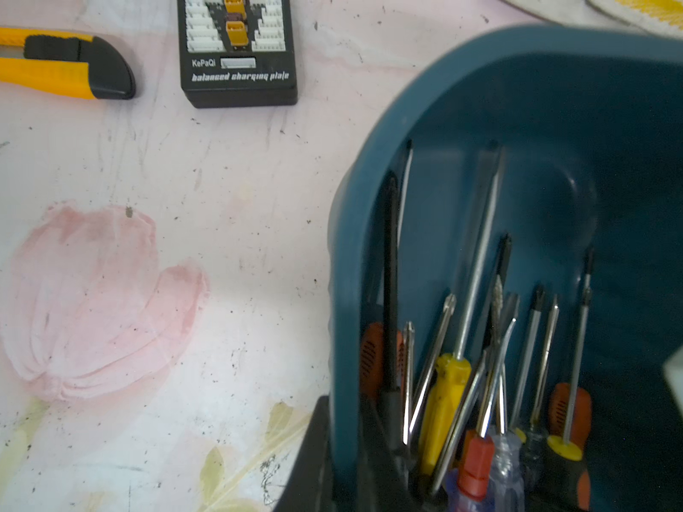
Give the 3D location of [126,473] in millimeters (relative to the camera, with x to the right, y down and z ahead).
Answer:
(-121, 115, 166)

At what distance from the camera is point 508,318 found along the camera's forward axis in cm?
15.6

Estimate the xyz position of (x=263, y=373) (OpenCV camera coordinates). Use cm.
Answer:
(-4.7, 6.7, 17.7)

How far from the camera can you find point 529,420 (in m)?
0.160

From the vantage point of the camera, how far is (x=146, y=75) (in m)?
0.187

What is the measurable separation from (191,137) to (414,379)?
0.633ft

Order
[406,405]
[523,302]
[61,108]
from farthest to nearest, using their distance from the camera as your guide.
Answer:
[61,108] > [523,302] > [406,405]

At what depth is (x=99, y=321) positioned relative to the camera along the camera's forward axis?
17.2 cm

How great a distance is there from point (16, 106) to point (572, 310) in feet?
1.155

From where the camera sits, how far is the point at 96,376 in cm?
16.9

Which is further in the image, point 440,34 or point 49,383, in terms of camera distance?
point 440,34

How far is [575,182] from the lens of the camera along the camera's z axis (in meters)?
0.148

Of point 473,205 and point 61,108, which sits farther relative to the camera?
point 61,108

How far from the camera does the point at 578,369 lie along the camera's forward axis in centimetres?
16.0

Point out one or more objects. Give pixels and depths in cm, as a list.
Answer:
- charging board (237, 48): 17.8 cm

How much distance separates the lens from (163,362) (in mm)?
173

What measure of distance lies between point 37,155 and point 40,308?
0.287ft

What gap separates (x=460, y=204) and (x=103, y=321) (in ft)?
0.695
